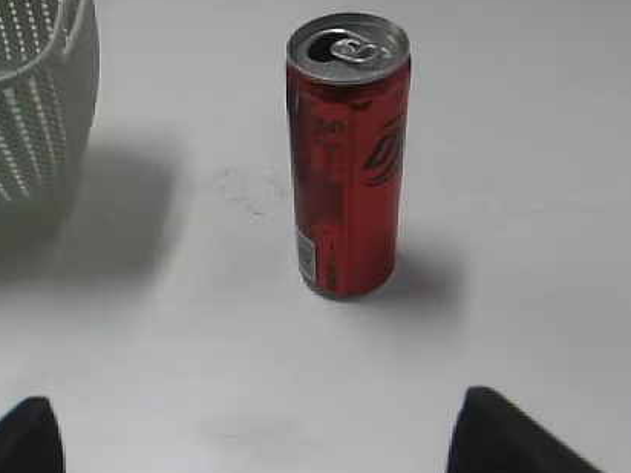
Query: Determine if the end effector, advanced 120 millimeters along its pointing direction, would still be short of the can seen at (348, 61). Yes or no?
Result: Yes
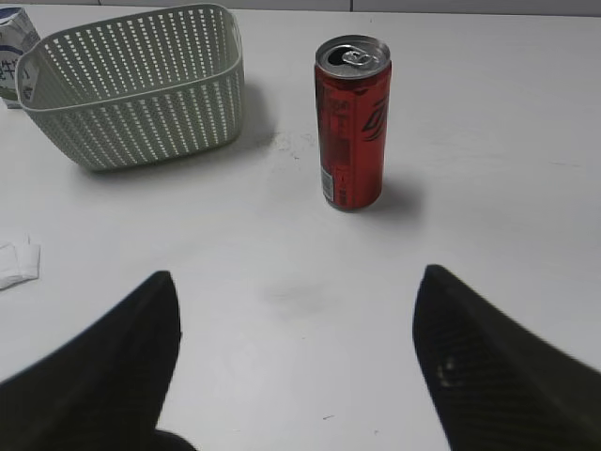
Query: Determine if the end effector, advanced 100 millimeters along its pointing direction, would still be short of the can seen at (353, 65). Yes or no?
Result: Yes
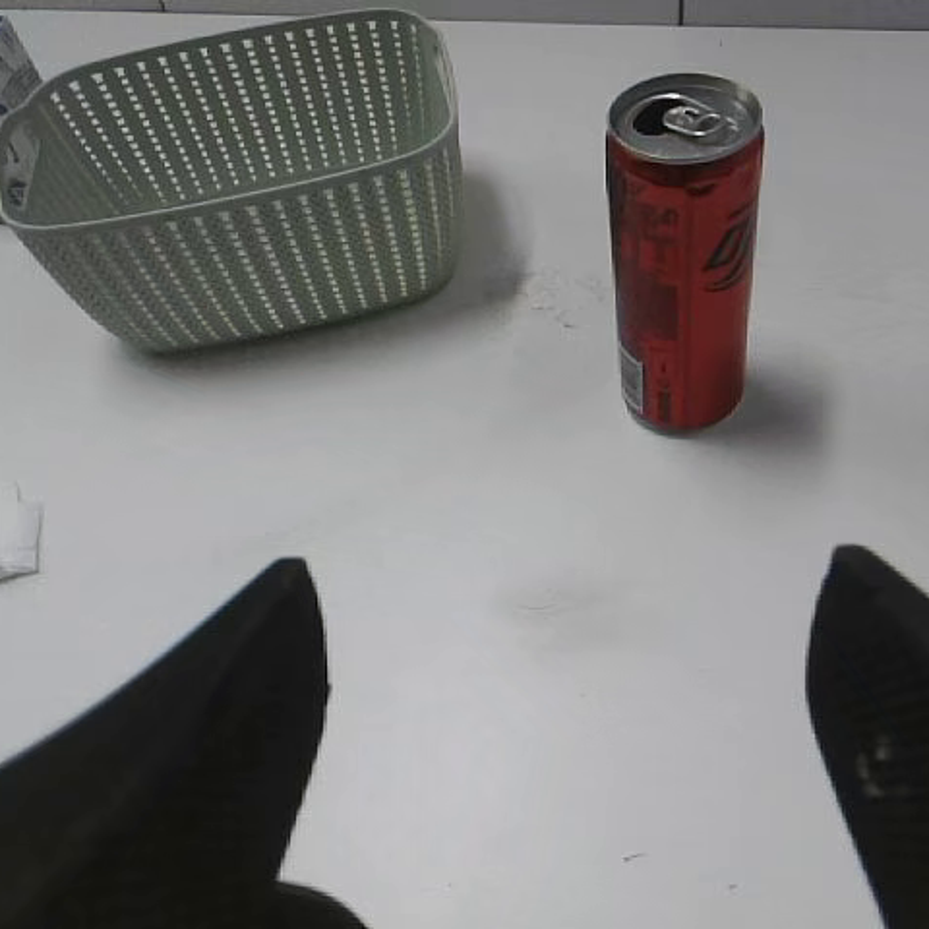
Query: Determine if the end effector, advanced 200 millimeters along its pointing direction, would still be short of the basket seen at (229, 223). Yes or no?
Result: Yes
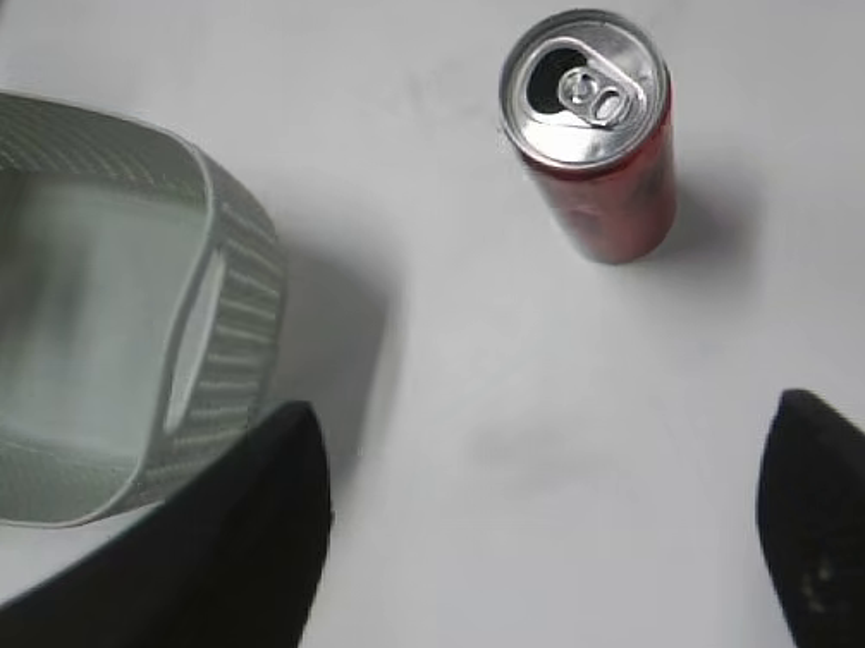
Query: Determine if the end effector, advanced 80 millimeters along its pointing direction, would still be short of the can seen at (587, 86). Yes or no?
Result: Yes
